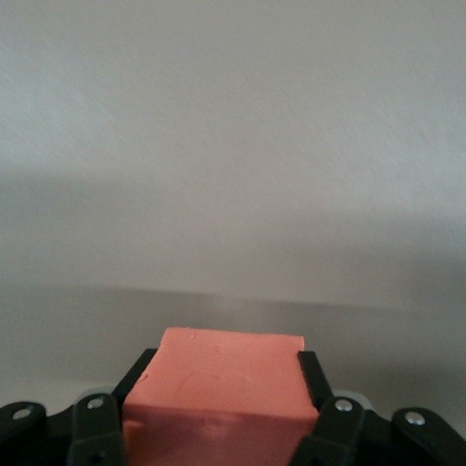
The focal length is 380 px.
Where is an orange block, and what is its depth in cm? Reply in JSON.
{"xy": [218, 397], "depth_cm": 11.8}
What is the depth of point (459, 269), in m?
0.264
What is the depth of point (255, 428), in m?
0.113
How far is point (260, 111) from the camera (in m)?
0.238
